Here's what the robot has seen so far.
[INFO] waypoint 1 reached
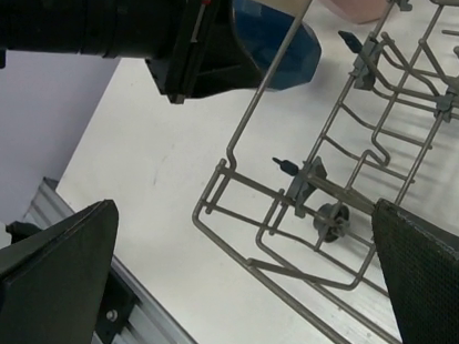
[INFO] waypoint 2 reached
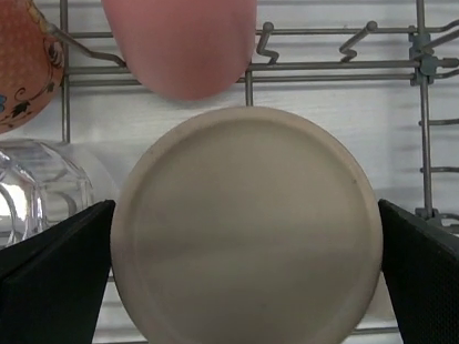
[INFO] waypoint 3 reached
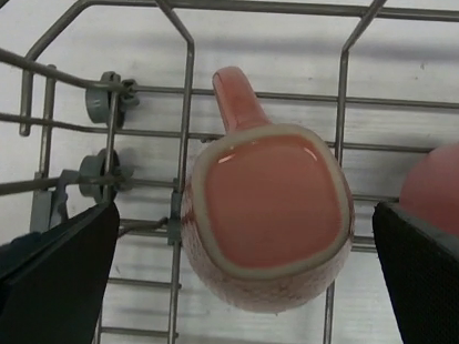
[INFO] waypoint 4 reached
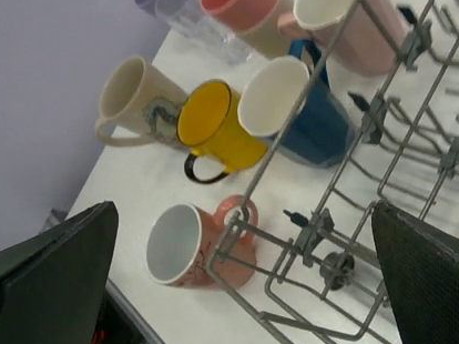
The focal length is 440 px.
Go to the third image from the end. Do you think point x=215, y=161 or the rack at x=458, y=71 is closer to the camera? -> Point x=215, y=161
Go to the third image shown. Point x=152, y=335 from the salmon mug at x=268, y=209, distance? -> Roughly 18.8 centimeters
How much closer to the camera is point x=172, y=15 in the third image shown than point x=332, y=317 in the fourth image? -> 21.7 centimeters
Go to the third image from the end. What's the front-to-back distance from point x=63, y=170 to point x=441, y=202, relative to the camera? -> Roughly 10.2 centimeters
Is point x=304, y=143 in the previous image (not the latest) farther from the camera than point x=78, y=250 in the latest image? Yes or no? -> Yes
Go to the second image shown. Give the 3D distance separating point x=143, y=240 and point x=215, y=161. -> Roughly 2.9 centimeters
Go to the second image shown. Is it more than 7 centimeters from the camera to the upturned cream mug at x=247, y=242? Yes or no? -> Yes
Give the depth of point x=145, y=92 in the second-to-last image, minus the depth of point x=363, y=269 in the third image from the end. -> 15.7 centimeters
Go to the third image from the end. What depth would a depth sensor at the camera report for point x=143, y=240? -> Roughly 12.2 centimeters
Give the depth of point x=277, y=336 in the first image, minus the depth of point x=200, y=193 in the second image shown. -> 28.8 centimeters
